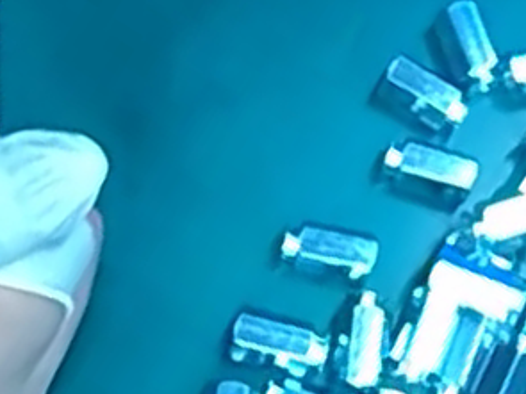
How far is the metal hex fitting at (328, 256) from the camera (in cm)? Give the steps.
Edges: (279, 244), (376, 261)
Real size ~ 2.3 cm
Size in pixels = sqrt((376 - 279)**2 + (261 - 244)**2) = 98 px
Focal length ~ 1210 px
Depth = focal length * real size / size in pixels = 1210 * 2.3 / 98 = 28.4 cm
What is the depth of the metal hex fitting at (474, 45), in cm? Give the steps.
Edges: (458, 0), (487, 90)
Real size ~ 2.3 cm
Size in pixels = sqrt((487 - 458)**2 + (90 - 0)**2) = 95 px
Depth = focal length * real size / size in pixels = 1210 * 2.3 / 95 = 29.3 cm
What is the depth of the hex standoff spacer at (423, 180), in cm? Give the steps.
Edges: (382, 158), (471, 189)
Real size ~ 2.2 cm
Size in pixels = sqrt((471 - 382)**2 + (189 - 158)**2) = 94 px
Depth = focal length * real size / size in pixels = 1210 * 2.2 / 94 = 28.3 cm
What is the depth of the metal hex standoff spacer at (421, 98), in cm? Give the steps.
Edges: (382, 74), (464, 119)
Real size ~ 2.2 cm
Size in pixels = sqrt((464 - 382)**2 + (119 - 74)**2) = 94 px
Depth = focal length * real size / size in pixels = 1210 * 2.2 / 94 = 28.3 cm
